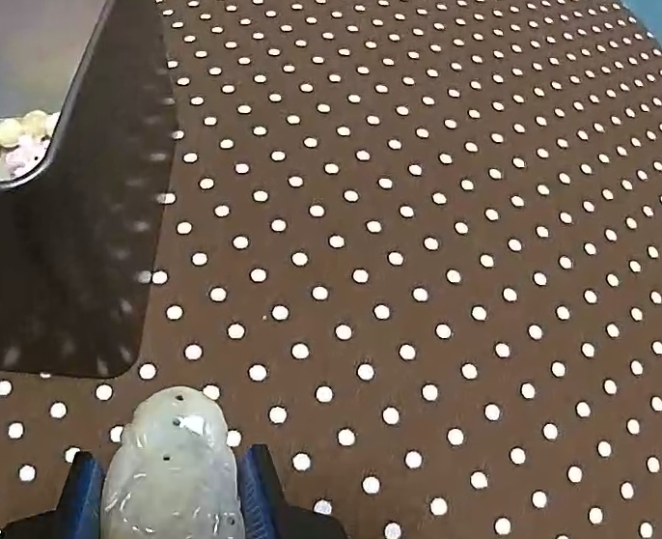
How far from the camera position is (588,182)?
0.186 m

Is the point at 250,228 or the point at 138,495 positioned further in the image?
the point at 250,228

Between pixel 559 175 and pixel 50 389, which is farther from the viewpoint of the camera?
pixel 559 175

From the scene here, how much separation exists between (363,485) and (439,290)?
2.18 inches

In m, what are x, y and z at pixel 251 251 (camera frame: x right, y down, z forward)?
(-0.021, -0.005, 0.157)

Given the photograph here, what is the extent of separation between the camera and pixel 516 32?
23.3 centimetres

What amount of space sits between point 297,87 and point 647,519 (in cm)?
16.7

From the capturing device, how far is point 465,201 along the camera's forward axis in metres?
0.175

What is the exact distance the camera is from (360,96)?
197 millimetres

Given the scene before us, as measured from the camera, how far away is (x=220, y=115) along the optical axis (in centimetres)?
18.7

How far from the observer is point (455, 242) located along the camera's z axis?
166mm

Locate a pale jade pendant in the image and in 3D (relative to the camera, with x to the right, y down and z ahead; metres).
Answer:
(173,509), at (-0.029, 0.046, 0.105)

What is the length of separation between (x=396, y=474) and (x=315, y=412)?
0.024m

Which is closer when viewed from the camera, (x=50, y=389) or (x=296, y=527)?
(x=296, y=527)

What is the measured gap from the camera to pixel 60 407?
0.127m

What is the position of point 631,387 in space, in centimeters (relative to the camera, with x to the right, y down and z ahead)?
(8.4, 2.9, 14.6)

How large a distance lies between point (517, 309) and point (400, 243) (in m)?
0.037

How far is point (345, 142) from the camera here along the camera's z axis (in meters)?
0.184
